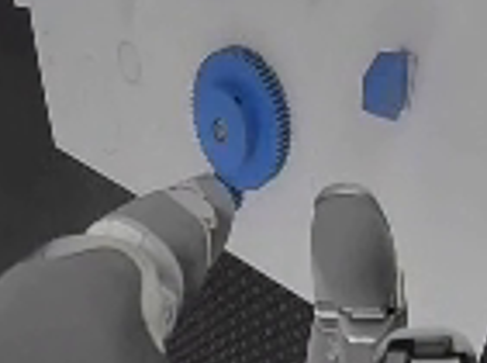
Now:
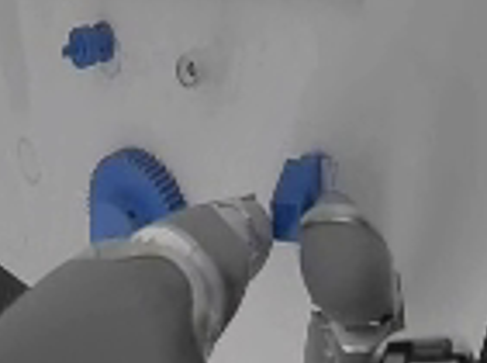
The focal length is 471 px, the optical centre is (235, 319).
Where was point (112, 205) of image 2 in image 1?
[219, 91]
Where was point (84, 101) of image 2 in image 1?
[195, 5]
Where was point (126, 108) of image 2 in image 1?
[235, 10]
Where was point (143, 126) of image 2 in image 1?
[250, 25]
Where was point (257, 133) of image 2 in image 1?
[353, 32]
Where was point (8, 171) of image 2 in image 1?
[107, 72]
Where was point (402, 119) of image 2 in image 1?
[472, 24]
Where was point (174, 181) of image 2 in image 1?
[275, 74]
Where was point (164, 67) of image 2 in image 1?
out of view
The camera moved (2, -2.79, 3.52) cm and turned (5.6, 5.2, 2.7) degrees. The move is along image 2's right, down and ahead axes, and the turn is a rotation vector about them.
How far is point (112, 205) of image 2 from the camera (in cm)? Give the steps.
In image 1: (219, 91)
Lens distortion: too large to triangulate
Depth ≈ 18.7 cm
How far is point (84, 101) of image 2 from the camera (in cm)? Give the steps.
In image 1: (195, 5)
Lens distortion: too large to triangulate
Depth ≈ 20.0 cm
